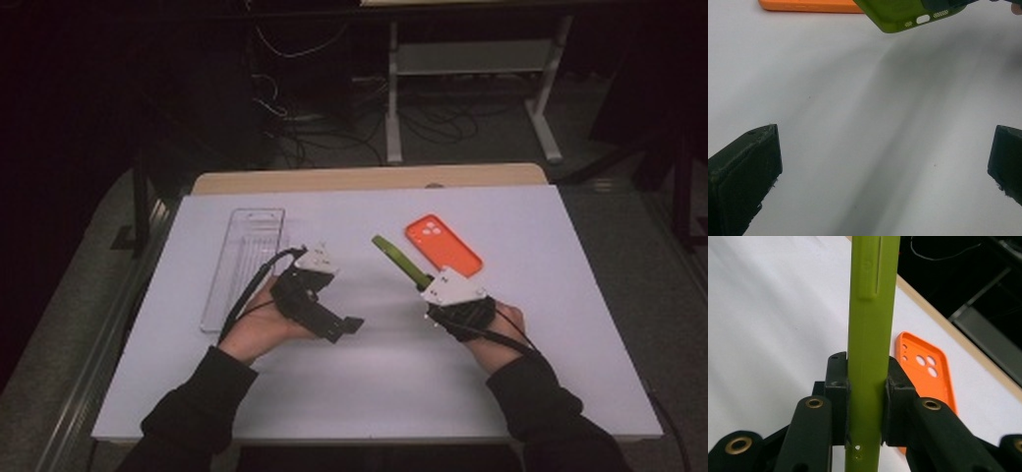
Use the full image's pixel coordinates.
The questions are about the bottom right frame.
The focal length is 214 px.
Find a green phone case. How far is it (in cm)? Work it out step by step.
Pixel: (872, 334)
Endpoints: (847, 352), (888, 354)
Span in pixels = sqrt((888 - 847)**2 + (354 - 352)**2) = 41 px
Physical span ~ 1.5 cm
Distance = focal length * physical span / span in pixels = 214 * 1.5 / 41 = 7.8 cm
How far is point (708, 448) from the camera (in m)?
0.127
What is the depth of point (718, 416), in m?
0.139
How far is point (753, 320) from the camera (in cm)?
19.8
